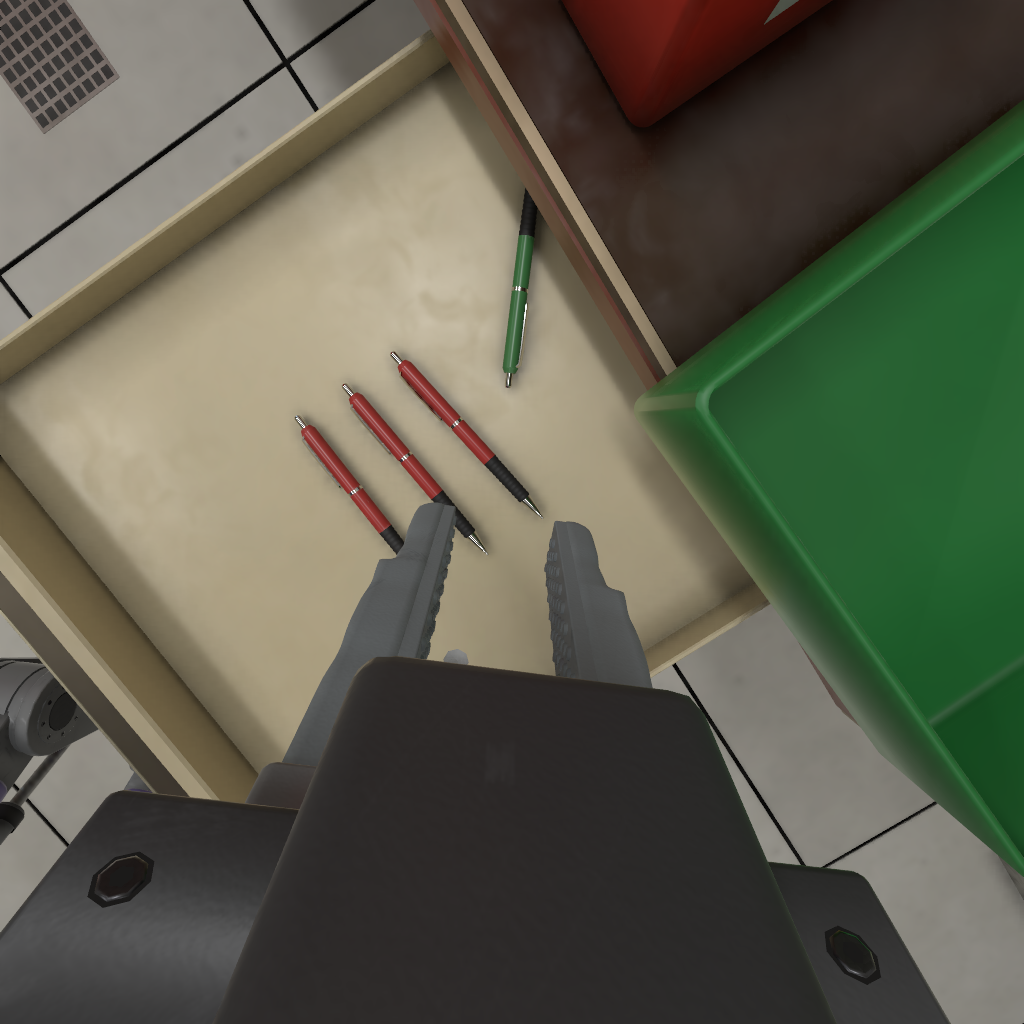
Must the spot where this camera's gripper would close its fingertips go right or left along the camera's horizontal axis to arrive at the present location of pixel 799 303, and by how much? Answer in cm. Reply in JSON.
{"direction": "right", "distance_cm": 10.3}

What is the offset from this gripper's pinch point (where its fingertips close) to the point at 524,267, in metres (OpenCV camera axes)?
(0.011, -0.156, 0.170)

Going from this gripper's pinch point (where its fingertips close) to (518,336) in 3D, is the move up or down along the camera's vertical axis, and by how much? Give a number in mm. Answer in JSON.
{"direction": "up", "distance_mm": 116}

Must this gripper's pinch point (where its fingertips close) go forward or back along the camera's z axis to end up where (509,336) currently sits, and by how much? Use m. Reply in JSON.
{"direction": "forward", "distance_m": 0.176}

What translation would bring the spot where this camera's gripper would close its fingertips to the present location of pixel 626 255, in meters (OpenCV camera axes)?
(0.057, -0.128, 0.094)

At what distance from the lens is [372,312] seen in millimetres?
349

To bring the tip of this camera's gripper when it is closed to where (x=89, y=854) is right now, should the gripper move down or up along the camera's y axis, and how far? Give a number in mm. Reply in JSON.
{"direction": "down", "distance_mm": 23}

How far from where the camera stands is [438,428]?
361 millimetres

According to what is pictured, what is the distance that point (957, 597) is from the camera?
28.9 centimetres

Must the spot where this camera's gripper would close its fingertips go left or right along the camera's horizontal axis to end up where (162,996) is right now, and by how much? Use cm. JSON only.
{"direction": "left", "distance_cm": 2.3}

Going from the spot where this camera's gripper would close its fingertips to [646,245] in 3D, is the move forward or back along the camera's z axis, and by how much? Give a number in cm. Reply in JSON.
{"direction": "forward", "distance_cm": 9.3}

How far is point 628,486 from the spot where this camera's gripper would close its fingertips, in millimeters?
219

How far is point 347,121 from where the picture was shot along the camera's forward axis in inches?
12.64

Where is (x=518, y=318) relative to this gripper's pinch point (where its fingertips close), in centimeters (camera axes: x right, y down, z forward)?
(0.7, -12.6, 17.4)

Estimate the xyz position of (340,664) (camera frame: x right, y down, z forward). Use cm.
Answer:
(-2.9, 2.6, 9.4)

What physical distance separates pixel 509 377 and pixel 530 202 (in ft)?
0.336

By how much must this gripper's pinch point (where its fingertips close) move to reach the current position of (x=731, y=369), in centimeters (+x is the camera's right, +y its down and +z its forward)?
(7.5, -5.5, 1.5)

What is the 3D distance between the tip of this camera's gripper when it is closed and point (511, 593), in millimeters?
216
